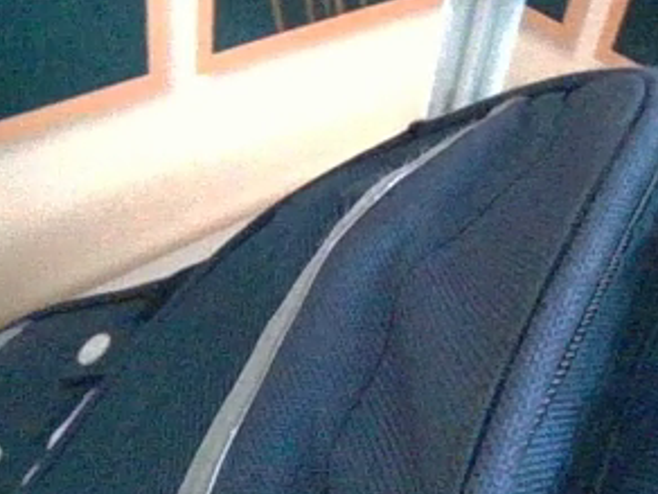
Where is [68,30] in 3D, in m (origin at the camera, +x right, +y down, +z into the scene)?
(-0.126, -0.105, 0.456)

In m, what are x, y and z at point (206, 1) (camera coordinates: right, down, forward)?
(-0.066, -0.134, 0.506)

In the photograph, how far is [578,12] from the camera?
626 mm

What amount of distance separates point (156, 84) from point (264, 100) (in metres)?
0.088

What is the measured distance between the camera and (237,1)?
52.3 cm

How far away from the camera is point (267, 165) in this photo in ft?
2.020

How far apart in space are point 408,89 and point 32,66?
1.025ft

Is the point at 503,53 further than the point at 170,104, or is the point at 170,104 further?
the point at 503,53

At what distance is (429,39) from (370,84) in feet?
0.204

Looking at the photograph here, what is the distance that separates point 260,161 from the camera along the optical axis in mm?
607

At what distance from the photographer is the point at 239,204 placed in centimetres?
61.8

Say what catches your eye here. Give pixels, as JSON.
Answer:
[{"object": "backpack", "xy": [600, 407]}]

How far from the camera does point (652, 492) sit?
0.345 feet

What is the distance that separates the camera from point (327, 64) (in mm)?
605

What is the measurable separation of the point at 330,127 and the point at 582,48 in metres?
0.189

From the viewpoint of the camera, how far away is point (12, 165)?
47.5 cm
